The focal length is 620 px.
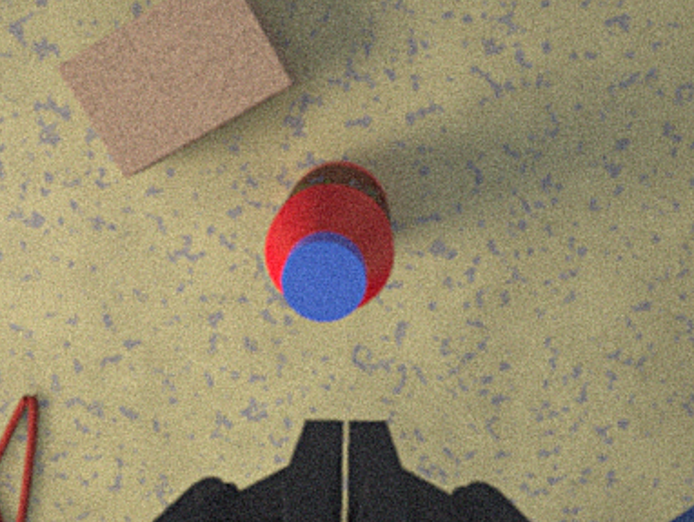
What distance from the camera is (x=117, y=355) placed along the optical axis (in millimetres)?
360

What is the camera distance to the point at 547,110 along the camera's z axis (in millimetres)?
310

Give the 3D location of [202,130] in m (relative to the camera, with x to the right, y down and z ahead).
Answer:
(-0.067, -0.061, 0.283)

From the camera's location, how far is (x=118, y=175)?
328mm

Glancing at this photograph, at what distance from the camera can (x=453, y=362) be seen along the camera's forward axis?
35.4 cm

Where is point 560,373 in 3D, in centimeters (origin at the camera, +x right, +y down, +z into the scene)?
(12.0, 6.2, 35.4)

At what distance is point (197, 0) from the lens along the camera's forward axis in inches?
10.48

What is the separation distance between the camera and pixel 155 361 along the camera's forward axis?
1.180 ft

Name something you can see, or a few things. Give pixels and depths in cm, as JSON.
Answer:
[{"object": "bottle", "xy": [331, 242], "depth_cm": 21.4}, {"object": "box", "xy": [178, 71], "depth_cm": 27.6}]

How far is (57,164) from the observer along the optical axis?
0.327 meters

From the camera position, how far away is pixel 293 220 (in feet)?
0.783

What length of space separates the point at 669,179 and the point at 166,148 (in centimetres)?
25.4

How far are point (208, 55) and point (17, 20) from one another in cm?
11.3
